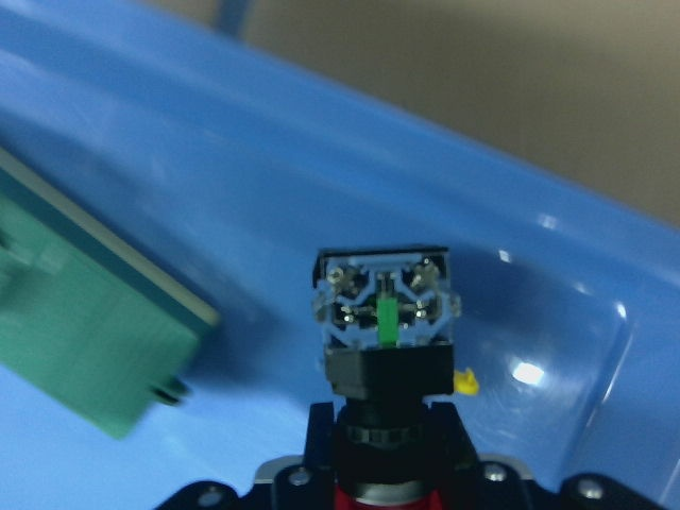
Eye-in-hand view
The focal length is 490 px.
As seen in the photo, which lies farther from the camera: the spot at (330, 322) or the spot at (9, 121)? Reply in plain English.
That would be the spot at (9, 121).
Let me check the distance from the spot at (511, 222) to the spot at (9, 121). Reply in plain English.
The distance is about 17 centimetres.
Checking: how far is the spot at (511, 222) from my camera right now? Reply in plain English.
It's 15 centimetres away.
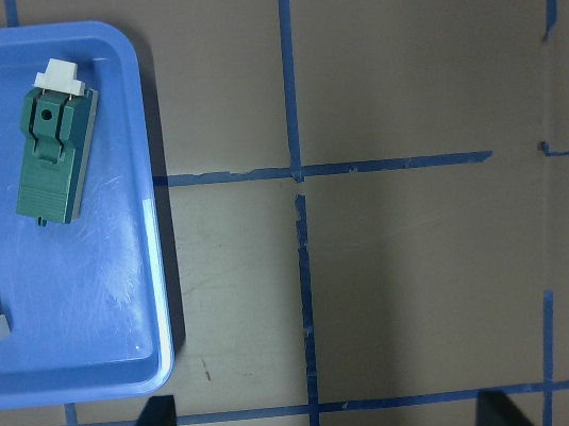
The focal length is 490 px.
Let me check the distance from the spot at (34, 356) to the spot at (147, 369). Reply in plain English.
The distance is about 11 centimetres.
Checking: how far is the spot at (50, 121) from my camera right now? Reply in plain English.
It's 40 centimetres away.
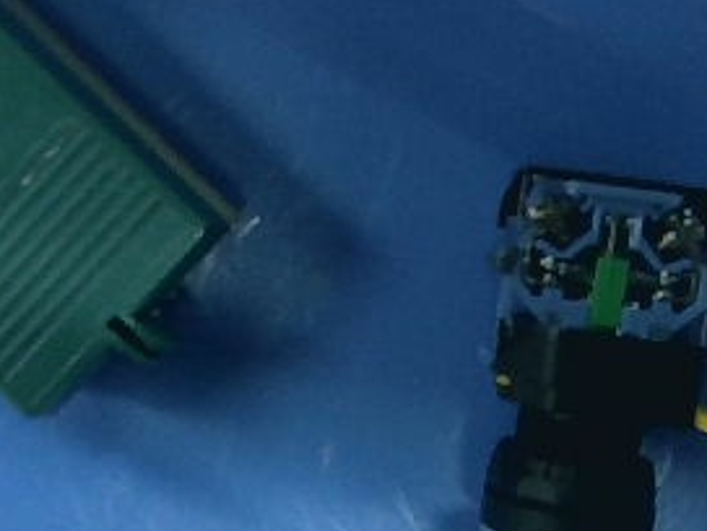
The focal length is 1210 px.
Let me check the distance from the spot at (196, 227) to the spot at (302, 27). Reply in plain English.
The distance is about 5 centimetres.
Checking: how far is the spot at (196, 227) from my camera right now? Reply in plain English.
It's 19 centimetres away.
